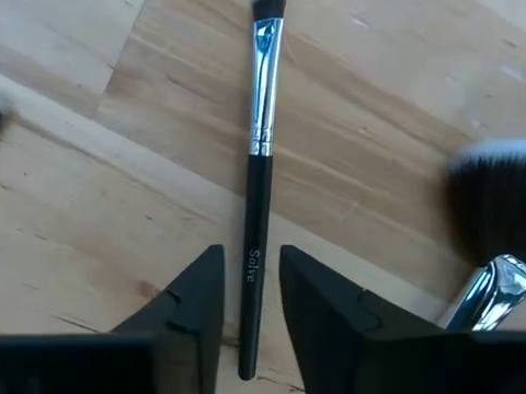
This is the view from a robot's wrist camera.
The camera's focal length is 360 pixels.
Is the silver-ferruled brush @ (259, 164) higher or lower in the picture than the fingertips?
In the picture, the silver-ferruled brush @ (259, 164) appears higher than the fingertips.

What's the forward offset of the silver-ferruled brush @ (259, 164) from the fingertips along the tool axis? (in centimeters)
1.7 centimetres forward.

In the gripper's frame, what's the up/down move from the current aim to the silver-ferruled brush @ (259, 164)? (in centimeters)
Should be 2.5 centimetres up.

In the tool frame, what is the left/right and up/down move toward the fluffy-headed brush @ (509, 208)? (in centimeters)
Move 8.1 centimetres right and 1.2 centimetres up.

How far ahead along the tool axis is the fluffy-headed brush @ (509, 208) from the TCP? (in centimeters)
Something like 1.0 centimetres.

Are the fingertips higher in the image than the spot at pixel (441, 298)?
Yes.

